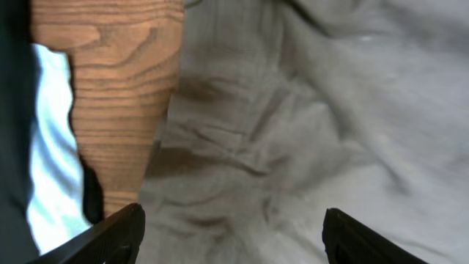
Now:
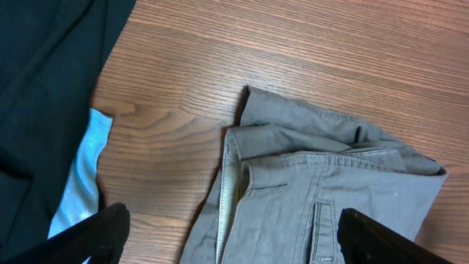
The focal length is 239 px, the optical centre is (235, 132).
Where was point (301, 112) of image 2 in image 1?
out of view
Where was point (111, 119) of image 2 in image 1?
[64, 57]
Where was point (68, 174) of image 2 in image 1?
[30, 148]
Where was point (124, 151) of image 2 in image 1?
[103, 105]
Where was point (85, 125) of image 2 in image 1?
[31, 72]
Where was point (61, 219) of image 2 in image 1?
[39, 210]
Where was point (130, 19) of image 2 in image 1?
out of view
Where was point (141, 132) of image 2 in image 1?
[117, 71]
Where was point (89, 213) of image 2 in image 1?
[71, 200]
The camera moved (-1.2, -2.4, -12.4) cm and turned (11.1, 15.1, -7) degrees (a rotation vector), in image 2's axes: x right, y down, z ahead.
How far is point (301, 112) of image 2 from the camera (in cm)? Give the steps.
Match in image 1: out of view, so can't triangulate
Depth: about 28.2 cm
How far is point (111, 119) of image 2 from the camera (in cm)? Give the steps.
Match in image 1: (64, 57)
Lens distortion: small
Corrected for the turn = (64, 57) rotated by (-11.1, -15.1, 7) degrees = (-30, 65)
Disparity in x = -30 - 111 = -141 px
Pixels from centre = -30 - 235 = -265 px
Depth = (focal length * move right - pixels from centre * move ahead) / disparity = (239 * (-1.2) - (-265) * (-12.4)) / (-141) = (-286.8 - 3286) / (-141) = -3572.8 / (-141) = 25.3 cm
